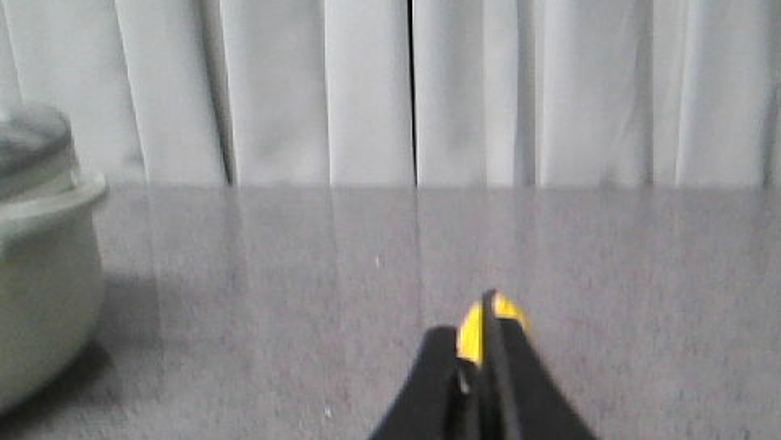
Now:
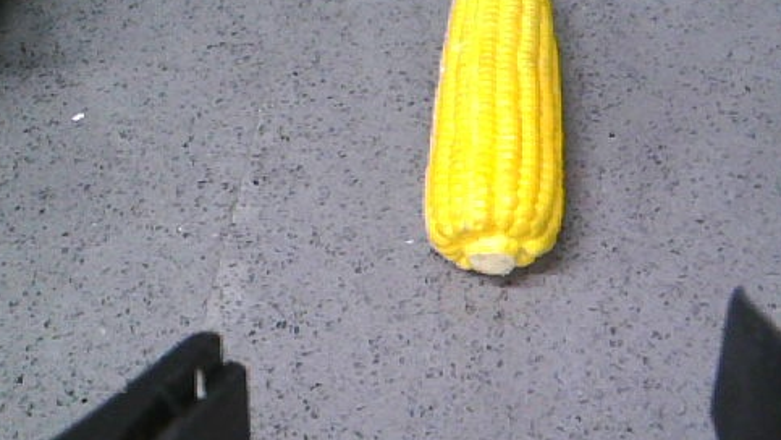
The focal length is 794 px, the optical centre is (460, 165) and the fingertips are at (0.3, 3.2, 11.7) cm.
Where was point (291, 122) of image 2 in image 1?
[321, 438]
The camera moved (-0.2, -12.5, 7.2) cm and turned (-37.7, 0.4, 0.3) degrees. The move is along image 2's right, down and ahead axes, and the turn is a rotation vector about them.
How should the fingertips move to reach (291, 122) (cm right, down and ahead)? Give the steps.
Same point in image 1: (321, 438)
Lens distortion: small
Corrected for the turn = (321, 438) rotated by (37.7, -0.4, -0.3) degrees = (315, -103)
Disparity in y = -103 − 122 = -225 px
Pixels from centre = -103 − 165 = -268 px
Depth = (focal length × move down − pixels from centre × move ahead) ÷ disparity = (794 × (-12.5) − (-268) × 7.2) ÷ (-225) = (-9925 − (-1929.6)) ÷ (-225) = -7995.4 ÷ (-225) = 35.5 cm
Right of the camera = (x − centre x) × depth ÷ focal length = (291 − 460) × 35.5 ÷ 794 = -7.6 cm
Down from the camera = (y − centre y) × depth ÷ focal length = (122 − 165) × 35.5 ÷ 794 = -1.9 cm
Offset = (right, down, depth) − fingertips = (-7.6, -1.9, 35.5) − (0.3, 3.2, 11.7) = (-7.9, -5.1, 23.8) cm
Is that point where the fingertips would close? no
